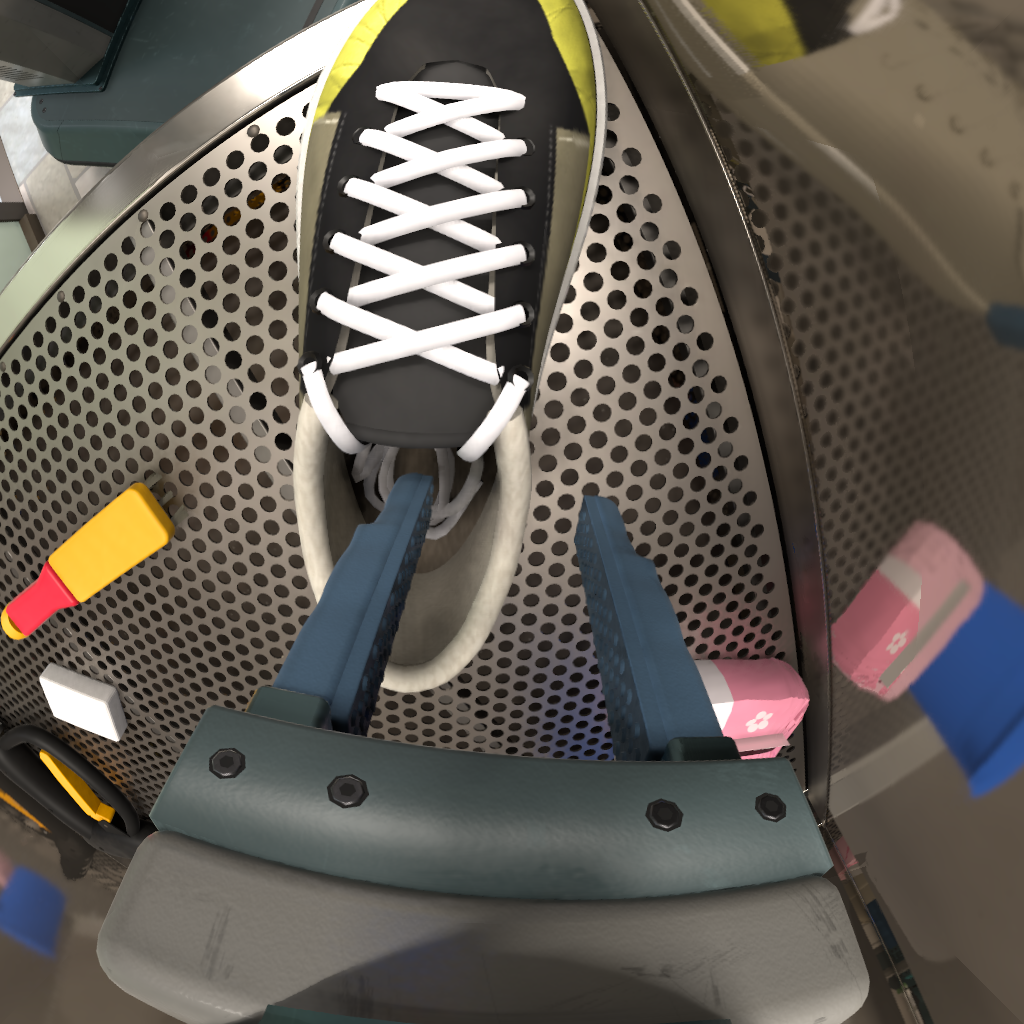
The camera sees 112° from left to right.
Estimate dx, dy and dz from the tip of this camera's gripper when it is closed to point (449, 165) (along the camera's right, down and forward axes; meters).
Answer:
(-0.014, -0.085, -0.058)

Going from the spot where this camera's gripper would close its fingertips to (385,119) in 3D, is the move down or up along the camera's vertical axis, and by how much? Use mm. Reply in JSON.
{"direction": "up", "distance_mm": 104}

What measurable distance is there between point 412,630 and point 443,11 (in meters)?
0.210

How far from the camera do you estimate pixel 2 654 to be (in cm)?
26.1

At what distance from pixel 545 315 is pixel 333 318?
0.058m

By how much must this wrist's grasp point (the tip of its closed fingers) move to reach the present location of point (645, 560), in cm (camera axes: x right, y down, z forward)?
(3.6, 1.3, -3.8)

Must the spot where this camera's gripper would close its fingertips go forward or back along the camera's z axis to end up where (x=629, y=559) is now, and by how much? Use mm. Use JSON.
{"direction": "back", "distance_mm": 39}

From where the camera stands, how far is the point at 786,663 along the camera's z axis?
304 mm

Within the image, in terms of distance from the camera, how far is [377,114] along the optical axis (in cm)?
11.0

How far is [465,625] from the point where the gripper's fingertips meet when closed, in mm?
40

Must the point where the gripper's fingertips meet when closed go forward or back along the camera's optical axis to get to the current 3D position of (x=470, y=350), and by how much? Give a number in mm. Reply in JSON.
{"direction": "back", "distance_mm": 42}

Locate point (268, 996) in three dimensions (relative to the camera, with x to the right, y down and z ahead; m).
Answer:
(-0.021, 0.042, 0.028)

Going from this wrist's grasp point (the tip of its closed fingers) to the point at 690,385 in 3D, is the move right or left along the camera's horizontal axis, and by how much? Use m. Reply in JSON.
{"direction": "right", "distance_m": 0.083}

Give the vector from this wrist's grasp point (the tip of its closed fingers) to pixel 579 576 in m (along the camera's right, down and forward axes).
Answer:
(0.058, 0.054, 0.260)

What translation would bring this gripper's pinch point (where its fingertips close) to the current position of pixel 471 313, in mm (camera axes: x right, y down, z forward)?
(-8, -48, -44)

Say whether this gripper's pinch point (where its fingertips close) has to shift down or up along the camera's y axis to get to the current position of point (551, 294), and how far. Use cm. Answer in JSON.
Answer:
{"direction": "up", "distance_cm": 6.0}

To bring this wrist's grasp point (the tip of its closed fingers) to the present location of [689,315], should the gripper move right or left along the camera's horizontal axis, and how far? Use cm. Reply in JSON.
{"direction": "right", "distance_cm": 8.0}

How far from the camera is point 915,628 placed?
0.509 ft

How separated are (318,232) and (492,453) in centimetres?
10.9

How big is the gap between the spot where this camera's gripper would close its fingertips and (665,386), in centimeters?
10.5
